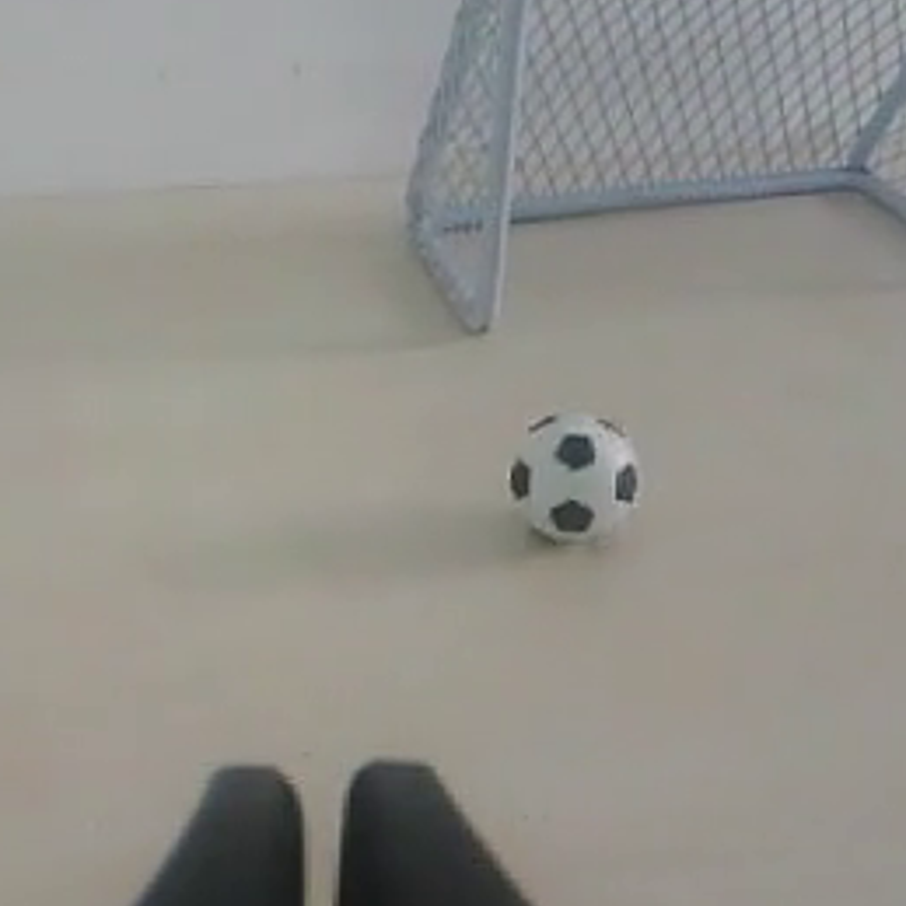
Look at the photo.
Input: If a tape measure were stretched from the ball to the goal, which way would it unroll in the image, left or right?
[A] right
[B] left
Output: A
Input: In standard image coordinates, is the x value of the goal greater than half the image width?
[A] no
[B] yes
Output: B
